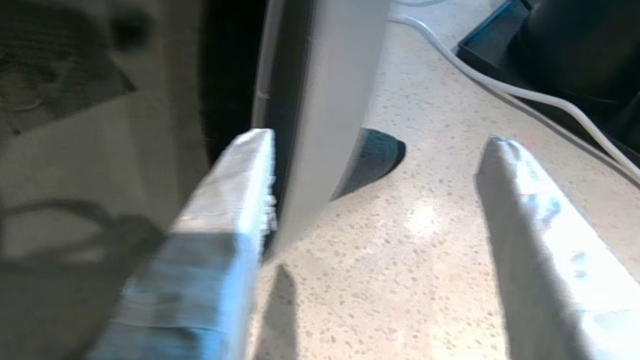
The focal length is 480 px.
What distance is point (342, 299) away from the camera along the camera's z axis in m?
0.295

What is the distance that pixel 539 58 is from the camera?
44.0 centimetres

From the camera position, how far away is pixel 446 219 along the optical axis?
1.117 ft

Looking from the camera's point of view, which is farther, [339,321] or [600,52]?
[600,52]

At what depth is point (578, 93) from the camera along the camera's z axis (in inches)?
16.92

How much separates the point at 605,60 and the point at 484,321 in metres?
0.263

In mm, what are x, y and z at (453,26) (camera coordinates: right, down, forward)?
(136, -157, 481)

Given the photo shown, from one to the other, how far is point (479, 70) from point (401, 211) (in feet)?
0.606

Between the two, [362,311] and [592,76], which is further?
[592,76]

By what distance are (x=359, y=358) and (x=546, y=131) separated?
267mm

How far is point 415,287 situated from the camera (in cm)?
30.6

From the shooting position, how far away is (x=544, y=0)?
0.433m

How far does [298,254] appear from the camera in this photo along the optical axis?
1.010 ft

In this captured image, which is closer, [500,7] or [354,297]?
[354,297]

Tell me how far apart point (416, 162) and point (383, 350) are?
14.7 cm

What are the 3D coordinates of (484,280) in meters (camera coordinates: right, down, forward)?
(0.110, 0.067, 0.316)

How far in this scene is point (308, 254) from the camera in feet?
1.014

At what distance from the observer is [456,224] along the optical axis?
1.113 ft

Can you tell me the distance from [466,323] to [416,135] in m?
0.154

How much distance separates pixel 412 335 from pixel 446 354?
2.2 cm

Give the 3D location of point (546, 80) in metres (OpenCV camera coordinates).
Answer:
(0.212, -0.094, 0.439)
